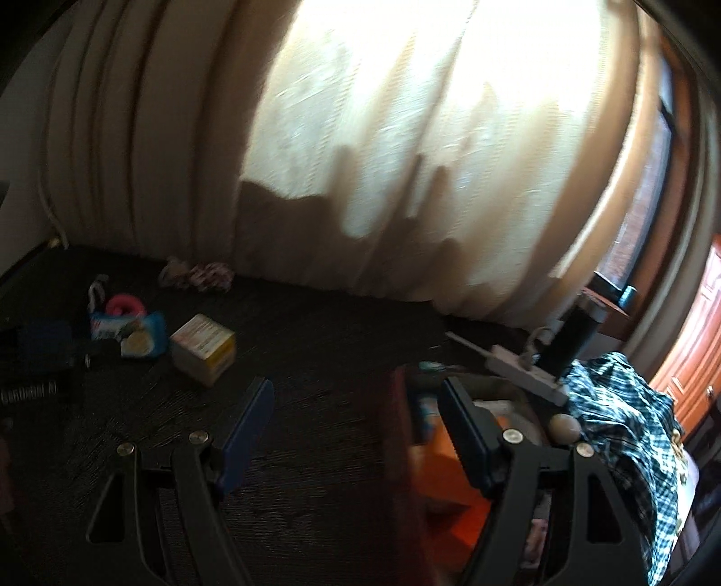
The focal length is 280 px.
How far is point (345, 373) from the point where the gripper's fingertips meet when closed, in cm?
20.0

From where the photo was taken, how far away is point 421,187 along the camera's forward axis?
0.398 meters

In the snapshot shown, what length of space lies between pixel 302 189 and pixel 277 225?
0.222 feet

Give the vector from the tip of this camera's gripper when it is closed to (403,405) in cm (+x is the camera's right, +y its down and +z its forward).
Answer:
(4.1, 5.0, 10.3)

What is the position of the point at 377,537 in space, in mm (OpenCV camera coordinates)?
(18, 188, 168)

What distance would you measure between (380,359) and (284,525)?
242mm

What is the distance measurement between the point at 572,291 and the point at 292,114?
0.668 metres

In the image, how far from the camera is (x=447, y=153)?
1.187 ft

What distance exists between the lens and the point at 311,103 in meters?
0.292

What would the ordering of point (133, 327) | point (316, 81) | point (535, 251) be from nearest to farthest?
point (133, 327) → point (316, 81) → point (535, 251)

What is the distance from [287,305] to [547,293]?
22.94 inches

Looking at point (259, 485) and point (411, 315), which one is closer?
point (259, 485)

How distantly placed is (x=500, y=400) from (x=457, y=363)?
0.329ft

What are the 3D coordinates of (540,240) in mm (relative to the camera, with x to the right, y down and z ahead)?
(316, -114, 388)

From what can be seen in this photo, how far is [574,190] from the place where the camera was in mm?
353

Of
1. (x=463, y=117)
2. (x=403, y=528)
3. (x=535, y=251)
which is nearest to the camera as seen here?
(x=403, y=528)

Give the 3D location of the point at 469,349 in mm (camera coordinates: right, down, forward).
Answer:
(198, 72, 450)

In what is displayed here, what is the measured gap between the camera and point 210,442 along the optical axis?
0.223 feet

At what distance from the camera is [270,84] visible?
0.882 ft

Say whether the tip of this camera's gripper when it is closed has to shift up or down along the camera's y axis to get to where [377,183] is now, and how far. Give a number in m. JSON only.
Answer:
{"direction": "up", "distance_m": 0.199}

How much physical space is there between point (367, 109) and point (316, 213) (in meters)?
0.171

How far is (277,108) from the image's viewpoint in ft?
0.964

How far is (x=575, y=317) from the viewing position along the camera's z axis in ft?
1.264

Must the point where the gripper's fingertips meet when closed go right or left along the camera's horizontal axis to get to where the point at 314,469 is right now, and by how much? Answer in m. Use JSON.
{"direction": "left", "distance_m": 0.037}

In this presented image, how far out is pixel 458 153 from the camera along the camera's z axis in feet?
1.170

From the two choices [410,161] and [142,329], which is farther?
[410,161]

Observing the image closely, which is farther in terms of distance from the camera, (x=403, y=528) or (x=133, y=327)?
(x=133, y=327)
